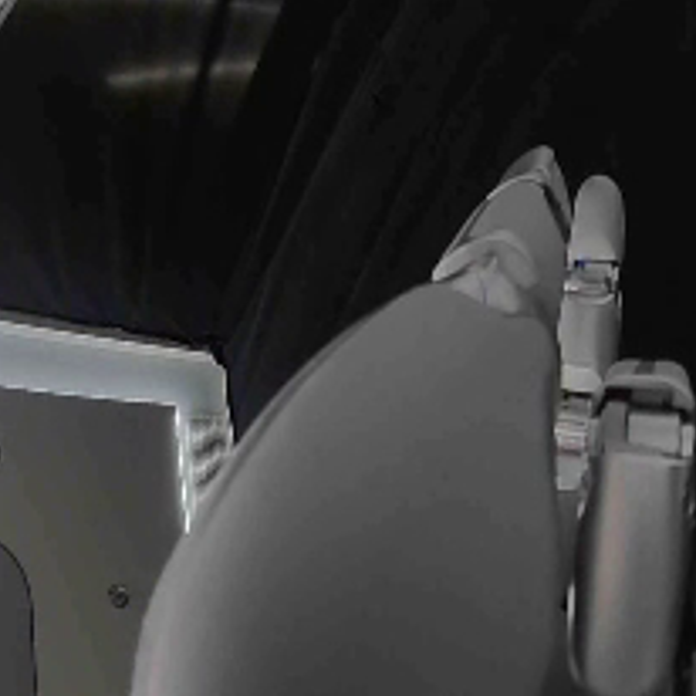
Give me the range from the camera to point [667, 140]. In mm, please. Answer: About 406 millimetres from the camera.
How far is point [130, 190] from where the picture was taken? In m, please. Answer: Roughly 1.197 metres.
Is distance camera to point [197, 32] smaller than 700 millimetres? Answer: no
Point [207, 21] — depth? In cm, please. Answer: Approximately 93.0 centimetres.
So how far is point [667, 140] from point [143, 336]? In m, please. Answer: Around 1.621 metres.
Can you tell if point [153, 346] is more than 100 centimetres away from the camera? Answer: yes
